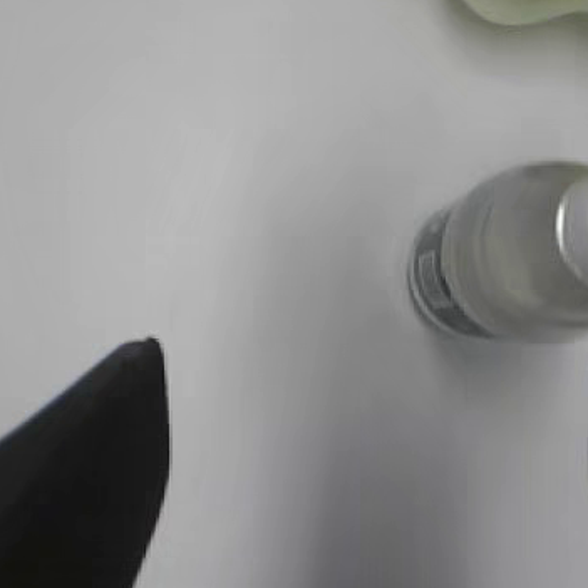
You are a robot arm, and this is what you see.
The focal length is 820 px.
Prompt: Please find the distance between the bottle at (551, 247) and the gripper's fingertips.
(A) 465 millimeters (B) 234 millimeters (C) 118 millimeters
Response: C

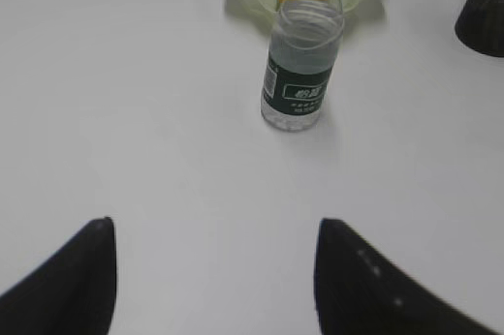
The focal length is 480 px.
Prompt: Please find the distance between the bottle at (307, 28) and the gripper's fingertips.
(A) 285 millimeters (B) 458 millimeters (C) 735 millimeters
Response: A

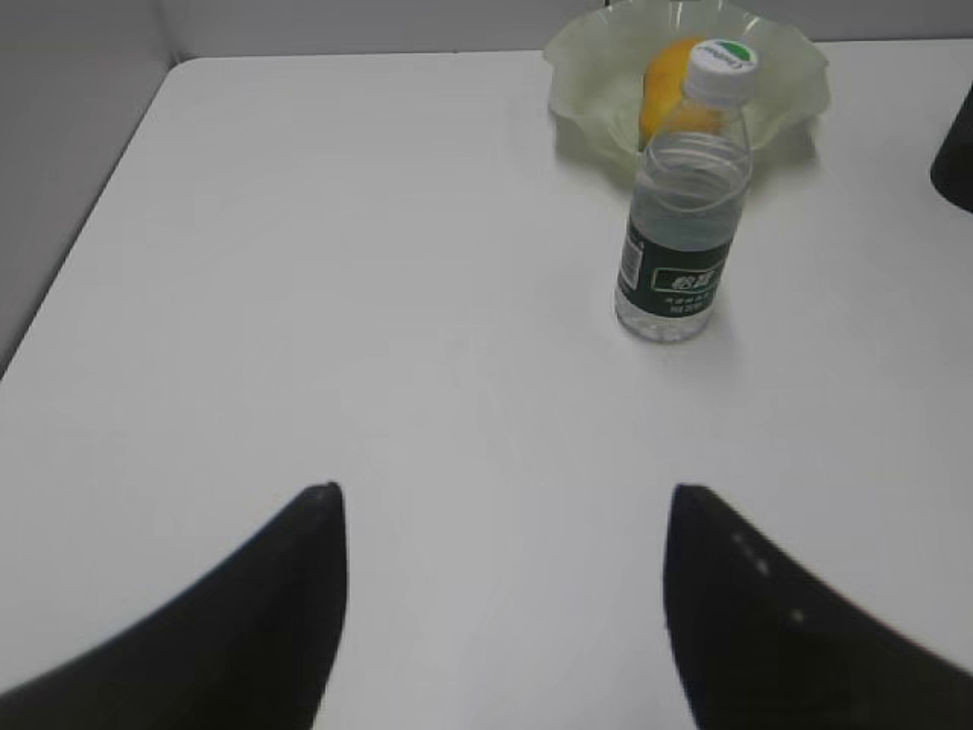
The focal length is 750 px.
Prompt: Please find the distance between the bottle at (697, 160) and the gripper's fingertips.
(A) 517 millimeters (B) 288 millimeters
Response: B

